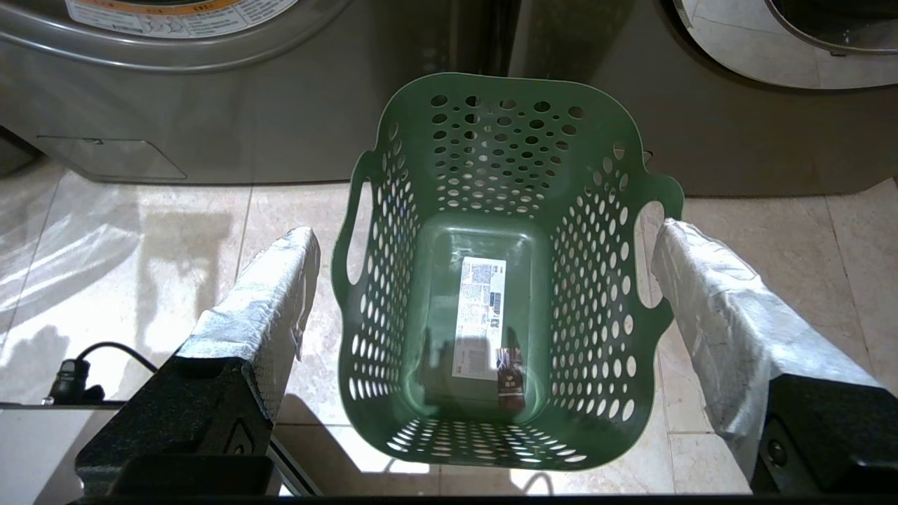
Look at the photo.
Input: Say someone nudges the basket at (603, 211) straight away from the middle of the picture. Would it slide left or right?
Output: right
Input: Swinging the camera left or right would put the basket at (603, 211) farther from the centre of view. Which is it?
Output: left
